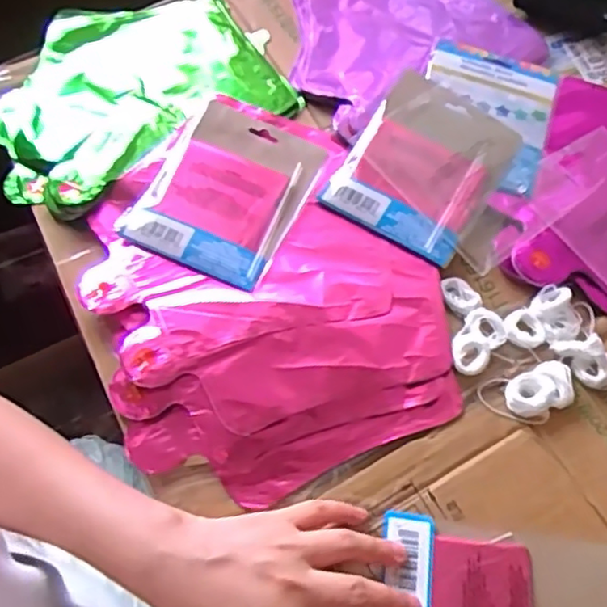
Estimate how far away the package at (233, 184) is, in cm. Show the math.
Edge pixels: (264, 122), (181, 265)
Actual size ≈ 13.2 cm
Size in pixels = √((264 − 181)² + (265 − 122)²) = 165 px
Focal length ≈ 640 px
Depth = focal length × actual size ÷ size in pixels = 640 × 13.2 ÷ 165 = 51.2 cm
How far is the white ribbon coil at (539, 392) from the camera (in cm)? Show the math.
Edge pixels: (505, 400), (572, 379)
Actual size ≈ 4.8 cm
Size in pixels = √((572 − 505)² + (400 − 379)²) = 70 px
Depth = focal length × actual size ÷ size in pixels = 640 × 4.8 ÷ 70 = 43.9 cm
